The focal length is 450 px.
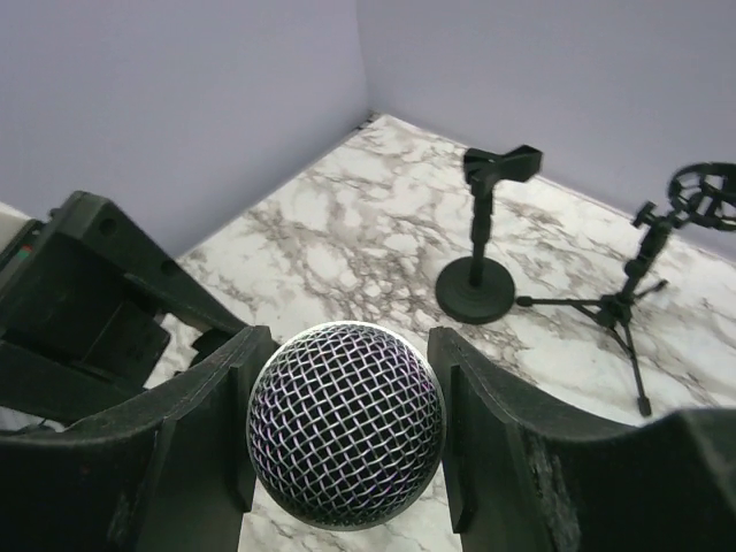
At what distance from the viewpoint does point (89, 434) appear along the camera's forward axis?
66 millimetres

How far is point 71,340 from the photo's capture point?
7.65 inches

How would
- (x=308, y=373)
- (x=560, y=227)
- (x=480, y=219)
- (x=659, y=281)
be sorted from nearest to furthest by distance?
(x=308, y=373) → (x=480, y=219) → (x=659, y=281) → (x=560, y=227)

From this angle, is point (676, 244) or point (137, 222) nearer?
point (676, 244)

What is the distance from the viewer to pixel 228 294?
68.2 centimetres

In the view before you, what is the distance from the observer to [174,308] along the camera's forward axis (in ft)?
0.699

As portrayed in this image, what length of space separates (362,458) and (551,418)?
0.041m

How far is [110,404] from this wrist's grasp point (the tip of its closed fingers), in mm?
119

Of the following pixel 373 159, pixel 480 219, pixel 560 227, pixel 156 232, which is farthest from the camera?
pixel 373 159

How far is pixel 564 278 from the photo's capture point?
2.059 feet

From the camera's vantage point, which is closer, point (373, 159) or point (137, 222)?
point (137, 222)

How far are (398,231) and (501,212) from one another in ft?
0.552

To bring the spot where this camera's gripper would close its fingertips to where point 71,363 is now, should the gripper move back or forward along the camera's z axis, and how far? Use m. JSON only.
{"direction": "forward", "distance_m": 0.046}

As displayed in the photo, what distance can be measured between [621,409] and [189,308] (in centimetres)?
49.5

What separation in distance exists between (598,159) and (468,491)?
697mm

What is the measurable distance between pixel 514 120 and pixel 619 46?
7.74 inches

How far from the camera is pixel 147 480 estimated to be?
0.063 metres

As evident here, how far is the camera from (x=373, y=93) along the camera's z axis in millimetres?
932

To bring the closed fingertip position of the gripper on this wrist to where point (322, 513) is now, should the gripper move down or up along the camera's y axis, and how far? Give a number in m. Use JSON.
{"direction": "down", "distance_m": 0.031}

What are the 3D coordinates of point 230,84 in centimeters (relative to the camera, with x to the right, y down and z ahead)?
(-22.1, -30.5, 70.5)

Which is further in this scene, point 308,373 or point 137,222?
point 137,222

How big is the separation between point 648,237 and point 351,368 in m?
0.436

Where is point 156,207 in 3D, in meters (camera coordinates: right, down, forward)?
(-0.339, -0.112, 0.712)

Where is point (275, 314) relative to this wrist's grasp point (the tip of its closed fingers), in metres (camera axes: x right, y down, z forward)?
(-0.131, 0.032, 0.501)

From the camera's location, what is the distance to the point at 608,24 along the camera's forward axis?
1.794ft

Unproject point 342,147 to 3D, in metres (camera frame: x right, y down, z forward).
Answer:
(-0.056, -0.253, 0.875)

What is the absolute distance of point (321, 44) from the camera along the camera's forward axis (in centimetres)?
79.4
